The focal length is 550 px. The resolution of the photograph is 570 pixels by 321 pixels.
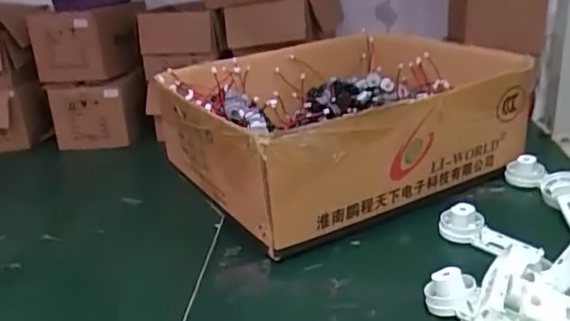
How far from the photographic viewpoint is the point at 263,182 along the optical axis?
468mm

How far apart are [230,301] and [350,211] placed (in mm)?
145

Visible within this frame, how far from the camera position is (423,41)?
74.6 centimetres

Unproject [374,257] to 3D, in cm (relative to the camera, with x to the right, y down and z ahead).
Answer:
(8.1, 8.7, 50.4)

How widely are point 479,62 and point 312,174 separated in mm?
353

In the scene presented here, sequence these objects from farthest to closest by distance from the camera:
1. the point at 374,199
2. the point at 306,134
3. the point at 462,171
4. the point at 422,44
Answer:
the point at 422,44 → the point at 462,171 → the point at 374,199 → the point at 306,134

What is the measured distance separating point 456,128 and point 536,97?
1.052 ft

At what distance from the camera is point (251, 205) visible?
1.657 ft

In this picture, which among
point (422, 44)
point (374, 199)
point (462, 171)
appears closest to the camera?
point (374, 199)

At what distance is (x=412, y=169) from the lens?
0.55 m

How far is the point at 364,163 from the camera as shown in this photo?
1.711 feet

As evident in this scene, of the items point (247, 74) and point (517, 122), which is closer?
point (517, 122)

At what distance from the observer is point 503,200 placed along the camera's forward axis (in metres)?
0.60

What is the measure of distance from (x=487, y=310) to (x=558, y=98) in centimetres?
48.1

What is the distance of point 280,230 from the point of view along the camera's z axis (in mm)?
496

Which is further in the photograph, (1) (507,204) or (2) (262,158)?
(1) (507,204)

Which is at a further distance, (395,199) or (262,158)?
(395,199)

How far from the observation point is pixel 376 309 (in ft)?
1.44

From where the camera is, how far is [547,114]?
0.80 m

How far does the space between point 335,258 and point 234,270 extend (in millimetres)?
93

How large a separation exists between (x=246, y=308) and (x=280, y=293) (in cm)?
3.4

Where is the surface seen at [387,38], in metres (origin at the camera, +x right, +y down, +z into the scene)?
(0.148, -0.176, 0.800)

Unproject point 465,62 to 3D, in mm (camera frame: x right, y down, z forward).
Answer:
(234, -126, 717)
